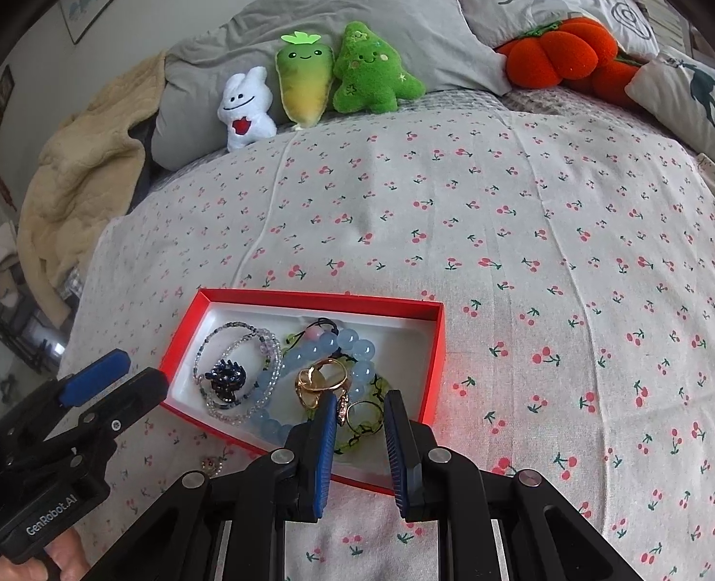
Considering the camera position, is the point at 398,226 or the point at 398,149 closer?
the point at 398,226

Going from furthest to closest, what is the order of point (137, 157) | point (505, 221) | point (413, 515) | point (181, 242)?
point (137, 157) → point (181, 242) → point (505, 221) → point (413, 515)

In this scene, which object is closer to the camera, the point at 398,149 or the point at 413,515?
the point at 413,515

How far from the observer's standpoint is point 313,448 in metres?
0.076

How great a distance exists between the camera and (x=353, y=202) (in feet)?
0.949

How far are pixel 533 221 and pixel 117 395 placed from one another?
0.322 metres

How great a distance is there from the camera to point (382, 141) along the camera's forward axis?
0.317 m

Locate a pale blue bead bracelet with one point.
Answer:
[346,344]

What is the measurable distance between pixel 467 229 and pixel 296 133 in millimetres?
311

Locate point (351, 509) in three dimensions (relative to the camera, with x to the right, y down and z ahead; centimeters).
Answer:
(-0.4, 12.1, 13.2)

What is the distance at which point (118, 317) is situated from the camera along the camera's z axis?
32.6 centimetres

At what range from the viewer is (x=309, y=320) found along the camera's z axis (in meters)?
0.177

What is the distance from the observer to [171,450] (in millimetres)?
179

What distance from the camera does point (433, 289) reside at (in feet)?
0.669

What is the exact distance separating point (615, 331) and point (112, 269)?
753 millimetres

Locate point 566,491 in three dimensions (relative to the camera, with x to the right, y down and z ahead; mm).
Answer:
(113, 103, 101)

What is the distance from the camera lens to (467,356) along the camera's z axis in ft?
0.574

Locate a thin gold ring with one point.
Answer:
(364,413)

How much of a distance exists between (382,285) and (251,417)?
0.126 m
